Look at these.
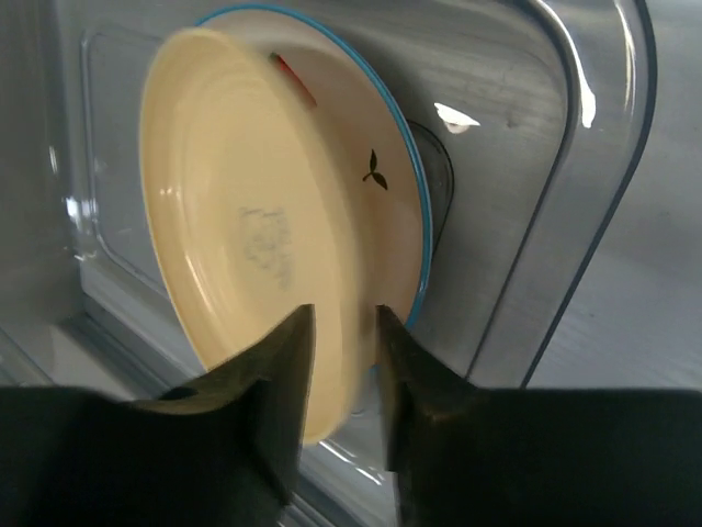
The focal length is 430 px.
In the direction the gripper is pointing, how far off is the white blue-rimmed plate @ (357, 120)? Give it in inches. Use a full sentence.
The axial distance from the jaws to the white blue-rimmed plate @ (357, 120) is 3.0 inches.

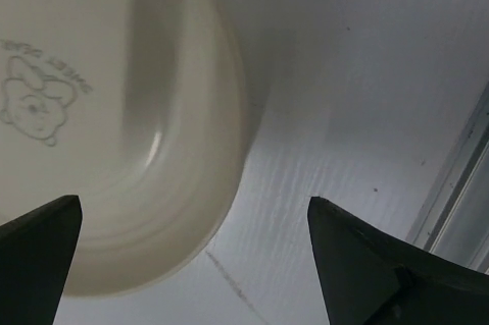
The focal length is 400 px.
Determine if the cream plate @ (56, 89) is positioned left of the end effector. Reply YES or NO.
YES.

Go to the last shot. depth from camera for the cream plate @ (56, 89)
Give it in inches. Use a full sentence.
The estimated depth of the cream plate @ (56, 89) from the camera is 7.1 inches.

